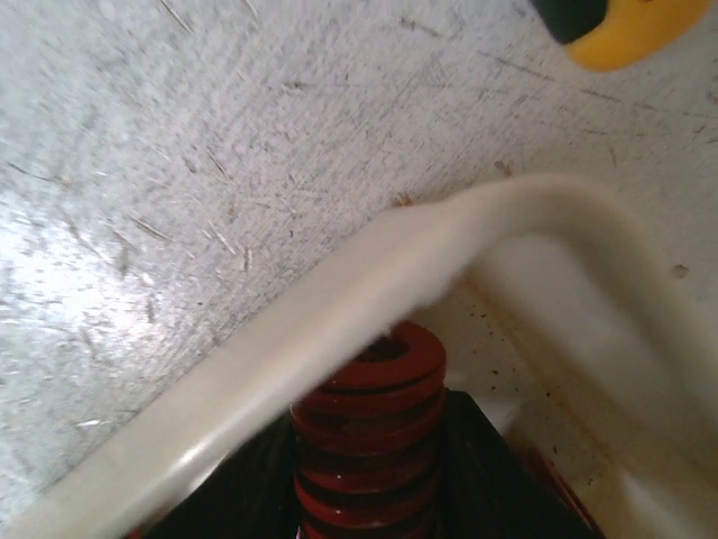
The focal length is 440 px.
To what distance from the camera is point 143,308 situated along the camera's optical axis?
0.10 metres

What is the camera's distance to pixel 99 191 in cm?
9.4

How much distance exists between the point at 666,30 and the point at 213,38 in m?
0.08

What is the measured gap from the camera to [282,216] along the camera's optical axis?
0.10 m

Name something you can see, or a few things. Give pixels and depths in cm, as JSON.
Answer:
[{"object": "large spring", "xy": [370, 450], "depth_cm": 7.4}, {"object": "white tray", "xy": [338, 316], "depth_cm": 9.6}]

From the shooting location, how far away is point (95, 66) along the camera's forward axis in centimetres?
8.6

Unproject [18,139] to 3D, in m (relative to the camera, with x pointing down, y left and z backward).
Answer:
(-0.027, 0.071, -0.090)

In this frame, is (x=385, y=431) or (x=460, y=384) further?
(x=460, y=384)

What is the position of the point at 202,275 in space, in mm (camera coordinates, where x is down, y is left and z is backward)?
(2, 35, -100)

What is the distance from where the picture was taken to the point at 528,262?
10.1 cm

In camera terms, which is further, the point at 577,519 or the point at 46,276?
the point at 46,276

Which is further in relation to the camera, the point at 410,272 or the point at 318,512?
the point at 410,272

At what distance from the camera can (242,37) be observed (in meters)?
0.09

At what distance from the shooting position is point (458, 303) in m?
0.10

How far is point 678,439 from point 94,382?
0.15m

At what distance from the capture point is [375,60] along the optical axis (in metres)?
0.09

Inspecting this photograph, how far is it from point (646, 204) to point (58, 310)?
0.452ft

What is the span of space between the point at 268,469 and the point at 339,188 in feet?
0.19
